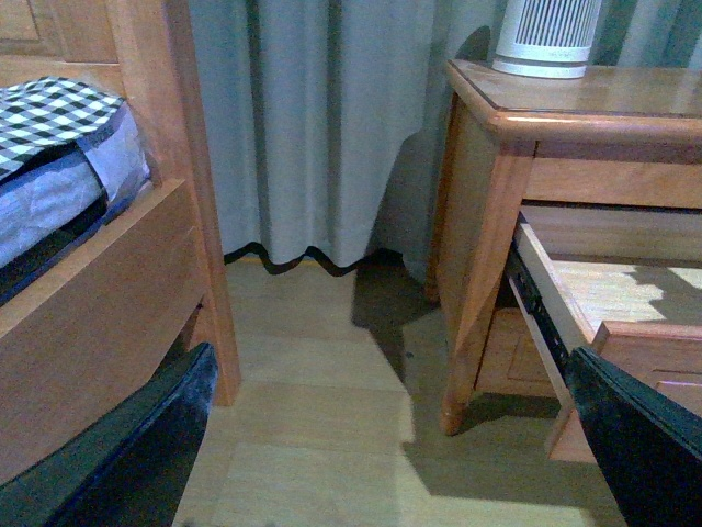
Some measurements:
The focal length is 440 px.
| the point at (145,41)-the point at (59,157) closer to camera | The point at (59,157) |
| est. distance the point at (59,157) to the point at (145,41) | 6.1 in |
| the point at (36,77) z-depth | 16.4 in |
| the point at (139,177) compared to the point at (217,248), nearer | The point at (139,177) |
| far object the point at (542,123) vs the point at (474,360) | The point at (474,360) |
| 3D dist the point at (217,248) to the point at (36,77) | 10.3 in |
